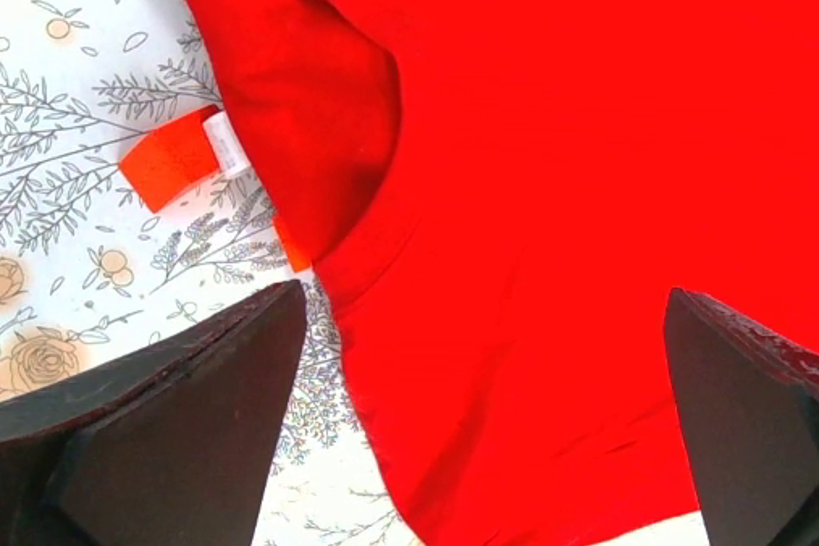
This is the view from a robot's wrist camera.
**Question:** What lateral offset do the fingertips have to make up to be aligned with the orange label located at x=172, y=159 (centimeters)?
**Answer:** Left: 12.5 centimeters

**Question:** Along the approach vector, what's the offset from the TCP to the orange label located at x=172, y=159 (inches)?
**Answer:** 4.5 inches

